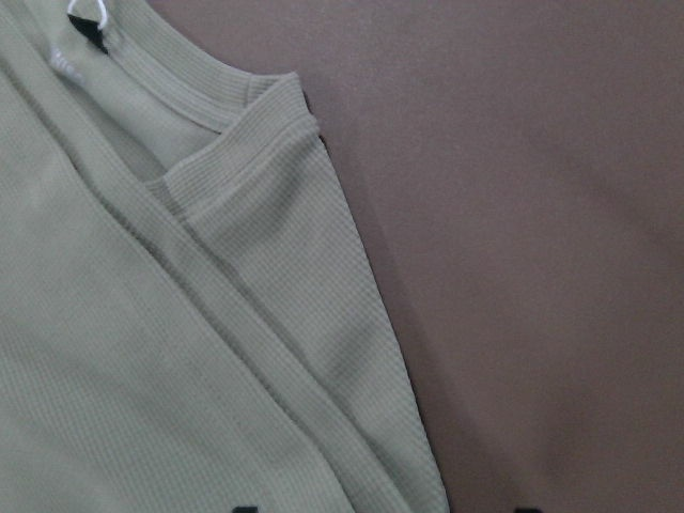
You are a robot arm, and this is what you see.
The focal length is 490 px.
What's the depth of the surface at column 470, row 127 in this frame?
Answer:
17.5 cm.
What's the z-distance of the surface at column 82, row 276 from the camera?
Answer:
19.7 cm.
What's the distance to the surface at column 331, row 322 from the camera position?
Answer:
17.5 cm.
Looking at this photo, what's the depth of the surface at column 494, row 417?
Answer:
16.3 cm.
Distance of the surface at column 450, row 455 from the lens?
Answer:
16.5 cm.
